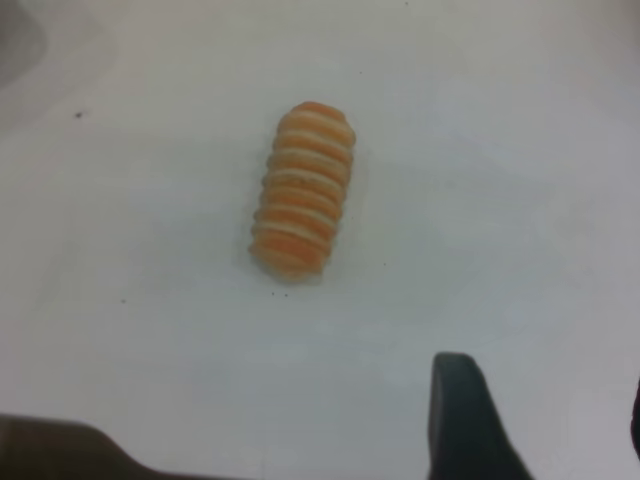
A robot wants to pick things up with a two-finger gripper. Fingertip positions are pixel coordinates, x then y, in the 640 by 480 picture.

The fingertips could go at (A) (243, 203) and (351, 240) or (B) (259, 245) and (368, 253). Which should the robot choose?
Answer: A

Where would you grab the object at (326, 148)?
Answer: [[249, 183], [358, 203]]

